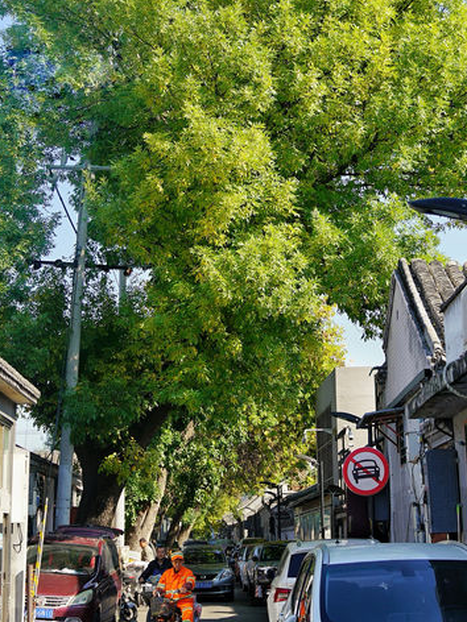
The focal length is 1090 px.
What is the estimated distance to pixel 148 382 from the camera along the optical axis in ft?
80.1

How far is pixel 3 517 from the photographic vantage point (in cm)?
1867

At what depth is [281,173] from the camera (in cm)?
2242

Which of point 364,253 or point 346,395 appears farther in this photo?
point 346,395

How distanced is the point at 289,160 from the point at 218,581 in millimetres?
18092

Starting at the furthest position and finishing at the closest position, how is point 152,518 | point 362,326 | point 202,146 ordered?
1. point 152,518
2. point 362,326
3. point 202,146

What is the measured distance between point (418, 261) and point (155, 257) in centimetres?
535

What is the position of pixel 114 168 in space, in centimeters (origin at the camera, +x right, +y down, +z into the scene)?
(-254, -305, 2304)

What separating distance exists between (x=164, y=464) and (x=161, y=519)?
22670mm

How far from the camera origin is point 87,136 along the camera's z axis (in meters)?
26.8

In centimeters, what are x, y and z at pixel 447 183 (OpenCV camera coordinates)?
(440, -262, 2237)

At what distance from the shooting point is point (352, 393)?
121 feet

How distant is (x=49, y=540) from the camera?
74.9ft

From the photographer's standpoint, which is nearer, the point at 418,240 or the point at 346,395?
the point at 418,240

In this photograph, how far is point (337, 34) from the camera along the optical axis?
852 inches

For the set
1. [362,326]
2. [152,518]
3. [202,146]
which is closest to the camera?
[202,146]

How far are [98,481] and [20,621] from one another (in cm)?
953

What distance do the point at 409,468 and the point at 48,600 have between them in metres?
7.59

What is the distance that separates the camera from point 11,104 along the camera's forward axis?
26106 millimetres

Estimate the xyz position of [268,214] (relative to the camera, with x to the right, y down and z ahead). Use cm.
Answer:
(68, -190, 2122)

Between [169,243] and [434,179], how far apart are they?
567 cm

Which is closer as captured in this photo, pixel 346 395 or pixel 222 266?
pixel 222 266

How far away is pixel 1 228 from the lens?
23.7m
